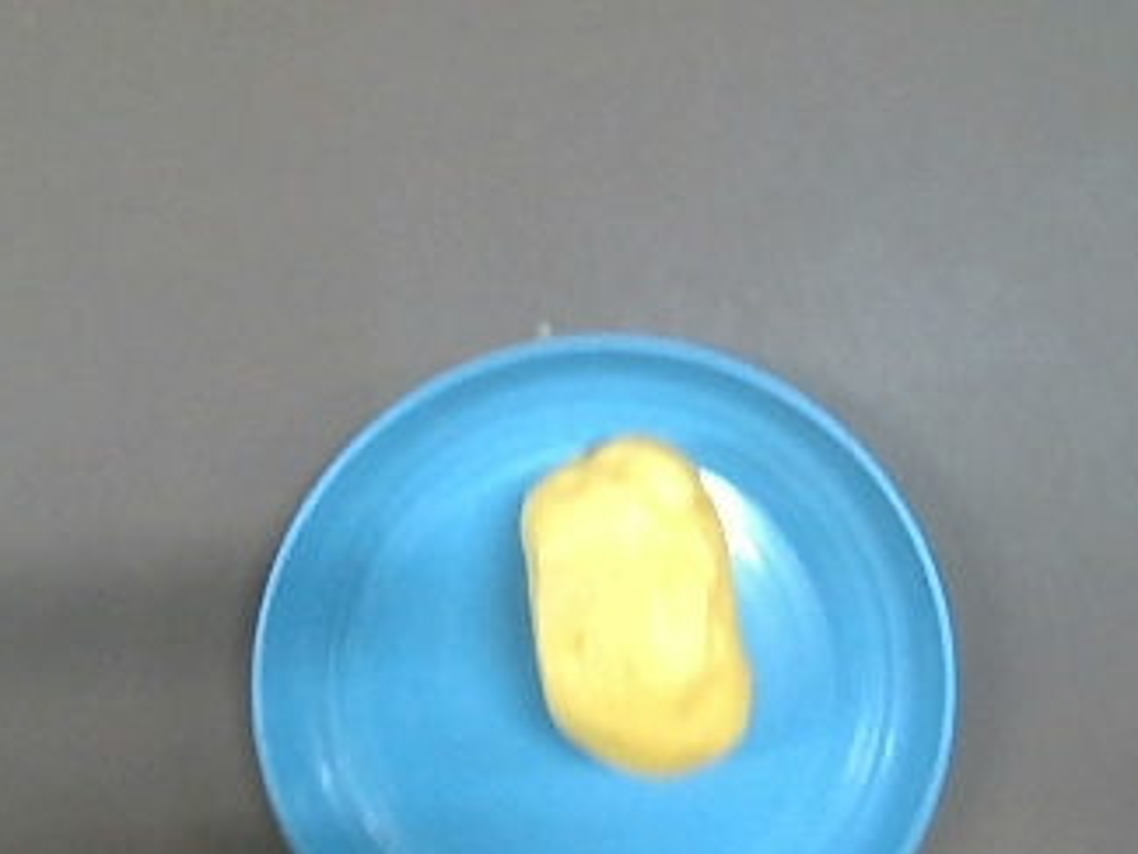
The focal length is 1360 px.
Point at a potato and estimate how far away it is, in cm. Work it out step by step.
Location: (639, 607)
Edge pixels: (605, 444), (662, 776)
Apparent size = √((662 − 605)² + (776 − 444)²) = 337 px
Actual size ≈ 9.2 cm
Depth = focal length × actual size ÷ apparent size = 1360 × 9.2 ÷ 337 = 37.1 cm
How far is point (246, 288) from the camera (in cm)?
39.5
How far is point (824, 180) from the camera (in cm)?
38.8
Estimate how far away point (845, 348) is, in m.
0.39
